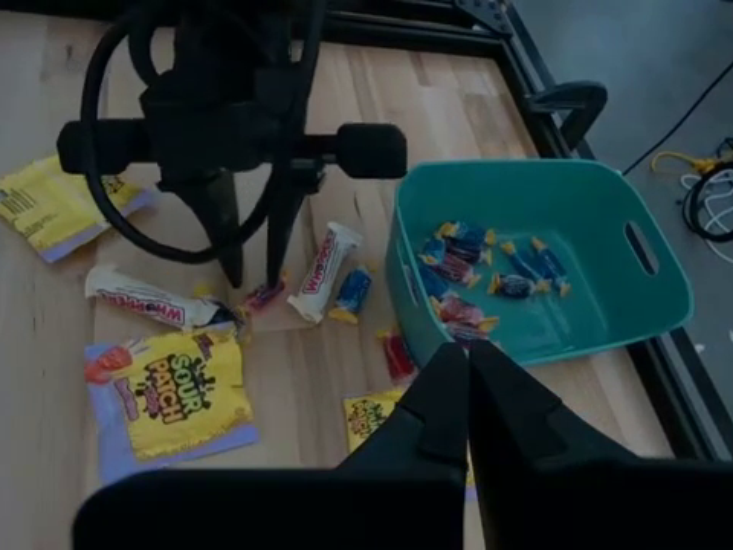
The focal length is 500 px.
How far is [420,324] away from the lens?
12.31 inches

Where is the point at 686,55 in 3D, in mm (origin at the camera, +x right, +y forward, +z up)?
(1654, 2436, 1135)

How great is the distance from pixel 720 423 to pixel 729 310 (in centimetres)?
44.1

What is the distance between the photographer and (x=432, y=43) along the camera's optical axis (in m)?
0.530

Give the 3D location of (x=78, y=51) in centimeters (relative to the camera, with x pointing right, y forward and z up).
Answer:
(-23.5, 42.6, 18.3)

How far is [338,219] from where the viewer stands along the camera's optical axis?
39.8 centimetres

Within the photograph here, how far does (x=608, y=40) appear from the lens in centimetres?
233.2

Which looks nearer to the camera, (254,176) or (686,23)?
(254,176)

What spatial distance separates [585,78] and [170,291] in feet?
7.427

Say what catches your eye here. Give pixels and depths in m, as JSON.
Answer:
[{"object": "teal bin", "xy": [539, 275], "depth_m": 0.398}]

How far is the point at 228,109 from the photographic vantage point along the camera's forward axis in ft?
0.716

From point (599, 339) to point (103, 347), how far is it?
0.350 meters

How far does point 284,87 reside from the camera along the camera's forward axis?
22.3 centimetres

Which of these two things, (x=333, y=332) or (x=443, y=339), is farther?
(x=333, y=332)

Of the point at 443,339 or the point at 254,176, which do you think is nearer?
the point at 443,339

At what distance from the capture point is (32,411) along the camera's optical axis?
286 millimetres

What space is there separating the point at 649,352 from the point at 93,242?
1.359ft

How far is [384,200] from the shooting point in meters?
0.417
